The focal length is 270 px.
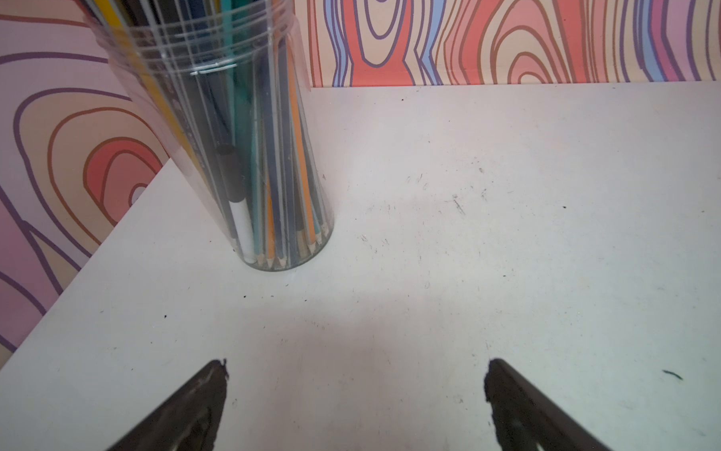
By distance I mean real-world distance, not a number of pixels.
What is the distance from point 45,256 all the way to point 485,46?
53.4cm

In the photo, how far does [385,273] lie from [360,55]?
1.046 feet

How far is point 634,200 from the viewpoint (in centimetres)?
22.6

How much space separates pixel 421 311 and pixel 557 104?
0.301 m

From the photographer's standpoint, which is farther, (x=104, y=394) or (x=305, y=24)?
(x=305, y=24)

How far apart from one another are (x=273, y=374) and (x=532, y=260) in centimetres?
19.1

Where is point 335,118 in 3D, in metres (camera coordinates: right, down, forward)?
(-0.031, -0.123, 0.328)

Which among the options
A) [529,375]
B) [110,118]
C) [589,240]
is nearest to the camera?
[529,375]

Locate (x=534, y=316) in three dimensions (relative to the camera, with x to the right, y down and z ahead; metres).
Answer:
(0.111, 0.054, 0.174)

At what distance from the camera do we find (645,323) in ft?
0.551

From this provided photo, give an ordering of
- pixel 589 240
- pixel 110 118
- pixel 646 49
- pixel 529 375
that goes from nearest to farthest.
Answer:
1. pixel 529 375
2. pixel 589 240
3. pixel 110 118
4. pixel 646 49

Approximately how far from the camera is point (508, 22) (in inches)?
13.45

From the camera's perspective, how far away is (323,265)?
20.4 cm

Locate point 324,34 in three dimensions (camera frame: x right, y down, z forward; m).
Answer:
(-0.051, -0.247, 0.368)

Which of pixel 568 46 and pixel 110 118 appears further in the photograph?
pixel 568 46

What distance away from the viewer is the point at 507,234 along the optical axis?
21.3cm

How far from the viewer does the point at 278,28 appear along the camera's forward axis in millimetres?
114

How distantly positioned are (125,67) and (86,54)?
0.272 metres

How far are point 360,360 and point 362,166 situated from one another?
171 mm

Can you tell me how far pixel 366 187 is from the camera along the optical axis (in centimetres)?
25.3

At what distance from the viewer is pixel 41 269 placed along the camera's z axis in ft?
0.777

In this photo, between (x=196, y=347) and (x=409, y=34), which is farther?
(x=409, y=34)

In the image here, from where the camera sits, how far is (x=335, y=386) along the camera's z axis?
156 millimetres
